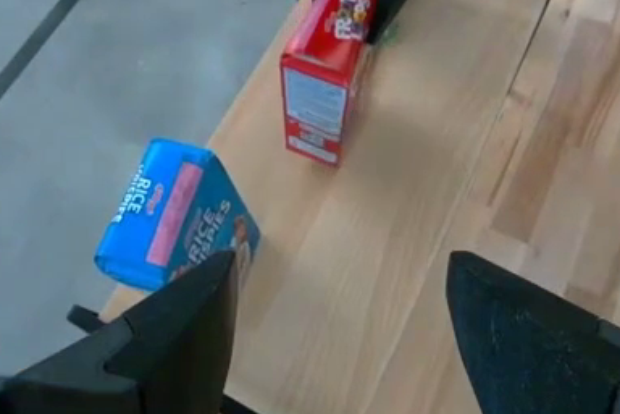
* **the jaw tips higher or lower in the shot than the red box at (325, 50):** Lower
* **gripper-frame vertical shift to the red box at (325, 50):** Up by 2.8 cm
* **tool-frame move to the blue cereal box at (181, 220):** Left by 7.1 cm, down by 5.0 cm, forward by 14.2 cm
